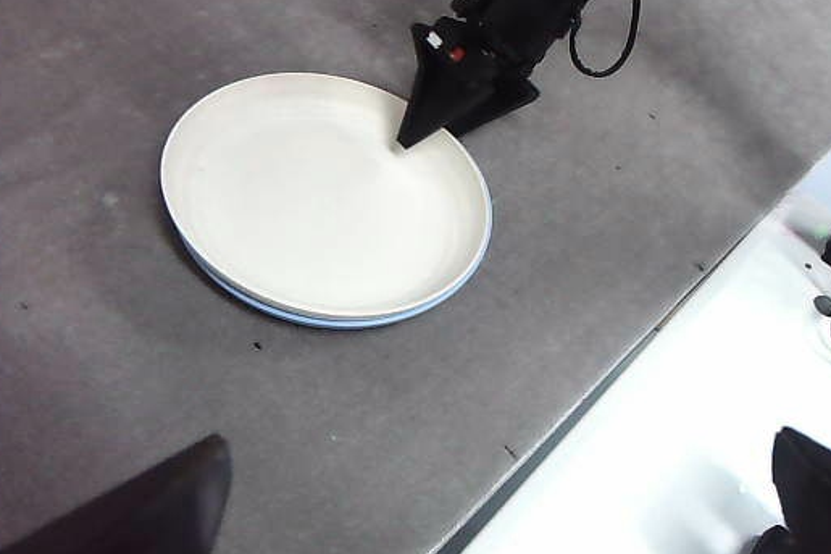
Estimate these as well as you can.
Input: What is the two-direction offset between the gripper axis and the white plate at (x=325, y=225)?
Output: 0.118 m left / 0.066 m down
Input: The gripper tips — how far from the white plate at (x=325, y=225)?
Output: About 0.380 m
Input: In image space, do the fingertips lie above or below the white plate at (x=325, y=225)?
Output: Below
